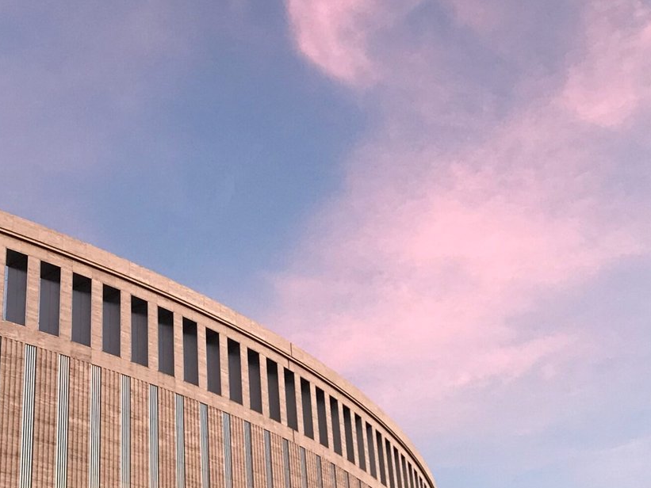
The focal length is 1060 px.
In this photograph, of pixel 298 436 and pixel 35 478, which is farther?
pixel 298 436

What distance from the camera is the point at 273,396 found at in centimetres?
6919

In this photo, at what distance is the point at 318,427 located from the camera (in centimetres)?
7344

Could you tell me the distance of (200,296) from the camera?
6414cm

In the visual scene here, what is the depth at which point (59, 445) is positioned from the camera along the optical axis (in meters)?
51.8

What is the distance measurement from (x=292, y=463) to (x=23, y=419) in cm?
2217

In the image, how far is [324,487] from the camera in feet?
234

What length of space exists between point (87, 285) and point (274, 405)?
1697 centimetres

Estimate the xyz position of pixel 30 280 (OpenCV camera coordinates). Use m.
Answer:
(-15.03, 1.88, 53.95)

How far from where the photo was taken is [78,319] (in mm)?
56556

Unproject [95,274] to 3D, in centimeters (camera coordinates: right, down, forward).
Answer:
(-1258, 167, 5791)

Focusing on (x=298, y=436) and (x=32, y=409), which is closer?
(x=32, y=409)

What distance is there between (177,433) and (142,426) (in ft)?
9.31

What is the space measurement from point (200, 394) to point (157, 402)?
380 cm

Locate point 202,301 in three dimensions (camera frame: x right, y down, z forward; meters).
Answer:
(-7.43, 3.48, 64.08)

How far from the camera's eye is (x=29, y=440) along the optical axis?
1992 inches

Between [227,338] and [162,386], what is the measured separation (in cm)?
759

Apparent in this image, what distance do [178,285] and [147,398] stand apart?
25.7ft

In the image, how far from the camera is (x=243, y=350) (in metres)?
66.8

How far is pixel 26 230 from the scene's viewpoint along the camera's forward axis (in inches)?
2151
